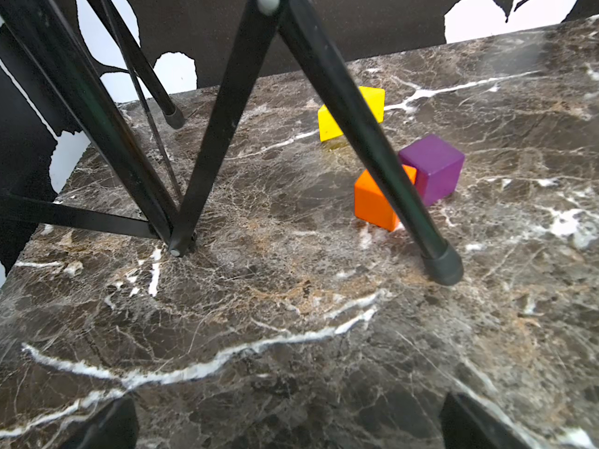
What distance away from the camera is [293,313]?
0.610 feet

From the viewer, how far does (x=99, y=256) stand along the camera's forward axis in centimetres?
23.8

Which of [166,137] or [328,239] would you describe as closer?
[328,239]

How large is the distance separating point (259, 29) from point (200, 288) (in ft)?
0.512

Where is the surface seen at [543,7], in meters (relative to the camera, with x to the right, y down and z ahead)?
(0.263, -0.220, 0.358)

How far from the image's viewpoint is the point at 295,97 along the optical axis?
0.341 metres

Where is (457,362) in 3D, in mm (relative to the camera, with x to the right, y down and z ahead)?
(78, 65, 158)

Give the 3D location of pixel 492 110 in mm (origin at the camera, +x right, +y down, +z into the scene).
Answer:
(163, -90, 276)

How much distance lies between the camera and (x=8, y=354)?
19.5cm

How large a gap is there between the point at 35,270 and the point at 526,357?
1.092 ft

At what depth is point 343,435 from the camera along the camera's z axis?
5.69 inches

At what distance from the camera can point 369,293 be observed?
0.615 feet

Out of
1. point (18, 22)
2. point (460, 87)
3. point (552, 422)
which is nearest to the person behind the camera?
point (18, 22)

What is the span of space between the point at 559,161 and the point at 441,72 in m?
0.148

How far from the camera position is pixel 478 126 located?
0.265 metres

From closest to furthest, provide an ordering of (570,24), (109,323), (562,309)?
(562,309), (109,323), (570,24)

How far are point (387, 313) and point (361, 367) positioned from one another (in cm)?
3.3

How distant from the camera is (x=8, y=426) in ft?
0.545

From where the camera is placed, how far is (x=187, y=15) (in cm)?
35.1

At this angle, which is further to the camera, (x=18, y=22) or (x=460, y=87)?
(x=460, y=87)

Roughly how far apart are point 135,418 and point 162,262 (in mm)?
144

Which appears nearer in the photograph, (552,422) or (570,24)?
(552,422)

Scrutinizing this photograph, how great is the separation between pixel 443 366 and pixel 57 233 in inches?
12.10
